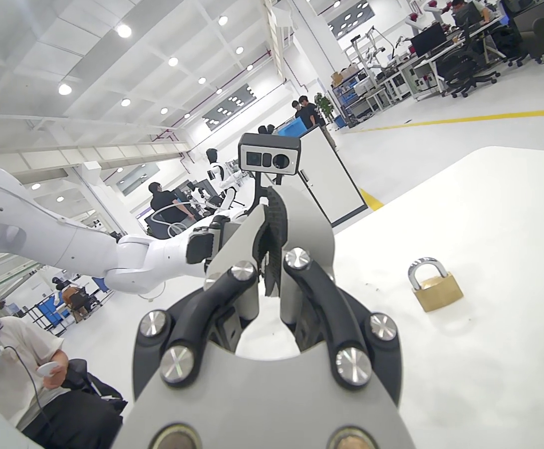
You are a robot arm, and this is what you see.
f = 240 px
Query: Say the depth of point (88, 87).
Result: 3.91m
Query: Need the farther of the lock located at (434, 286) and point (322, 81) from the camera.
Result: Point (322, 81)
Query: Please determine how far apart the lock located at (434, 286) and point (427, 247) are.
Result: 0.11m
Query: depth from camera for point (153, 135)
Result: 6.18m
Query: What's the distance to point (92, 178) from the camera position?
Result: 4.92m
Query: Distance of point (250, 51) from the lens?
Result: 5.63m
